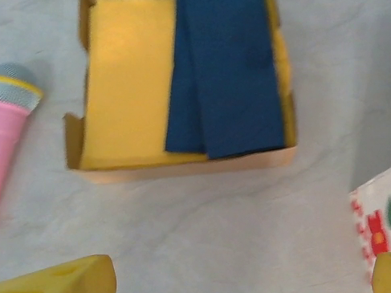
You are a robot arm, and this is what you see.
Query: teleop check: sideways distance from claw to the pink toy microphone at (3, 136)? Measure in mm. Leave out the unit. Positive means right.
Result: -238
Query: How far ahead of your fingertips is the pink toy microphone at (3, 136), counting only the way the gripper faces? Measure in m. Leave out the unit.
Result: 0.221
